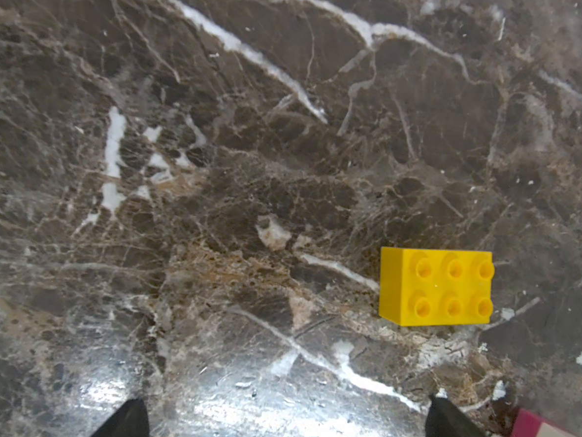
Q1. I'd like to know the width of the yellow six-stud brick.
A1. 3.1 cm

